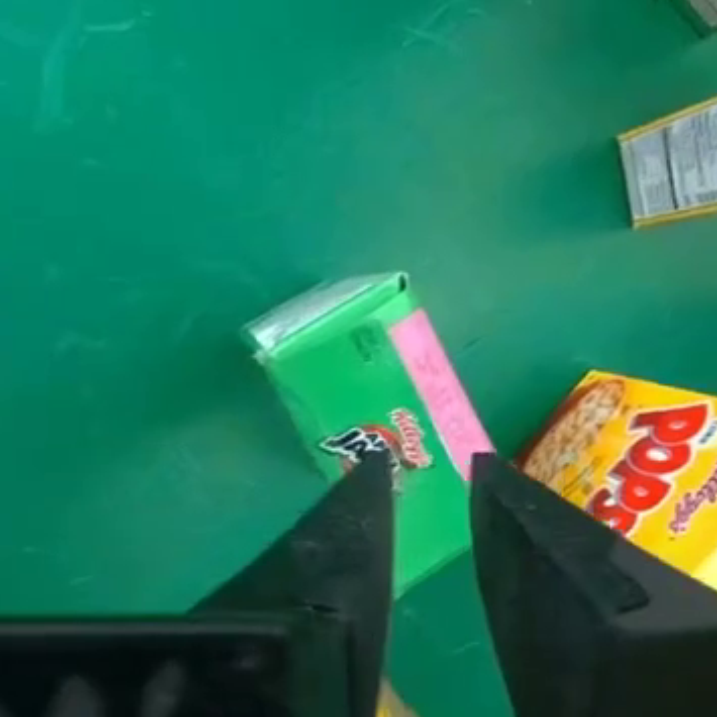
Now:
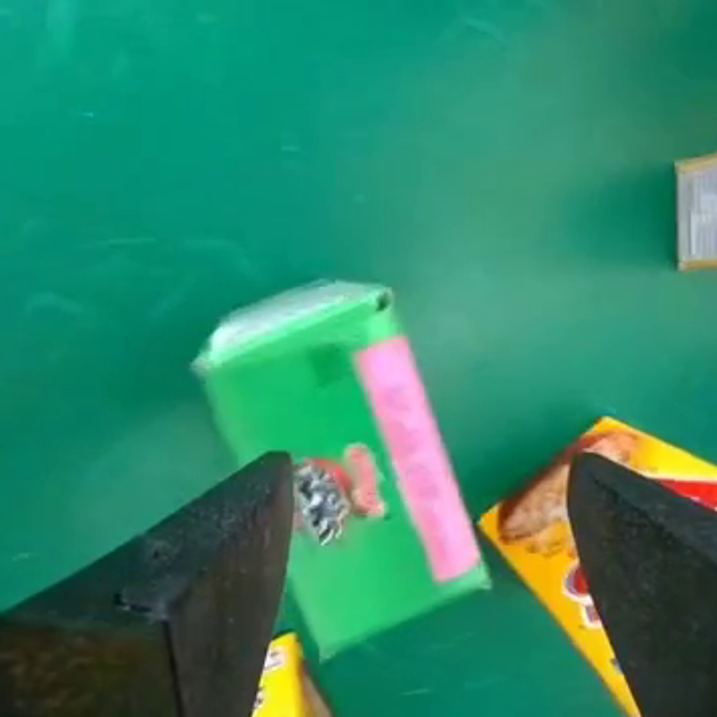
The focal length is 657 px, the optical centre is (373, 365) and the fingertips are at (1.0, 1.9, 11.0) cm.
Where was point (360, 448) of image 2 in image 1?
[402, 411]
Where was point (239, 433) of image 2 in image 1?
[302, 413]
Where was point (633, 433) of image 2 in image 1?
[618, 379]
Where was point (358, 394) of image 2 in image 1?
[395, 365]
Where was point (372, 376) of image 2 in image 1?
[404, 348]
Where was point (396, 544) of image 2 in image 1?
[443, 487]
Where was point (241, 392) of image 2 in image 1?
[299, 376]
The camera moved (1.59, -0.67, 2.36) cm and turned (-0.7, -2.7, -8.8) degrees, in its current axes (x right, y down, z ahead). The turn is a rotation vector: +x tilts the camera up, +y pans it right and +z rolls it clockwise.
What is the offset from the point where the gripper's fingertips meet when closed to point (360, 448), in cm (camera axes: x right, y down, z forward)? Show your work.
Match in image 1: (402, 411)
Lens distortion: small
Without the rotation = (402, 411) rotated by (0.7, 2.7, 8.8) degrees = (426, 409)
Parallax in x = 426 - 360 = 66 px
Pixels from centre = 426 - 373 = 53 px
Depth = (focal length * move right - pixels from centre * move ahead) / parallax = (657 * 1.59 - 53 * 2.36) / 66 = (1044.63 - 125.08) / 66 = 919.55 / 66 = 13.9 cm
Right of the camera = (x - centre x) * depth / focal length = (360 - 373) * 13.9 / 657 = -0.3 cm
Down from the camera = (y - centre y) * depth / focal length = (448 - 365) * 13.9 / 657 = 1.8 cm
Offset = (right, down, depth) - fingertips = (-0.3, 1.8, 13.9) - (1.0, 1.9, 11.0) = (-1.3, -0.1, 2.9) cm
If I closed now, would that point be between the fingertips? no
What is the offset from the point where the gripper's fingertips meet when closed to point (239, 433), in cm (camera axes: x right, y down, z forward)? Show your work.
Match in image 1: (302, 413)
Lens distortion: small
Without the rotation = (302, 413) rotated by (0.7, 2.7, 8.8) degrees = (327, 396)
Parallax in x = 327 - 239 = 88 px
Pixels from centre = 327 - 373 = -46 px
Depth = (focal length * move right - pixels from centre * move ahead) / parallax = (657 * 1.59 - (-46) * 2.36) / 88 = (1044.63 - (-108.56)) / 88 = 1153.19 / 88 = 13.1 cm
Right of the camera = (x - centre x) * depth / focal length = (239 - 373) * 13.1 / 657 = -2.7 cm
Down from the camera = (y - centre y) * depth / focal length = (433 - 365) * 13.1 / 657 = 1.4 cm
Offset = (right, down, depth) - fingertips = (-2.7, 1.4, 13.1) - (1.0, 1.9, 11.0) = (-3.7, -0.5, 2.1) cm
If I closed now, would that point be between the fingertips? no
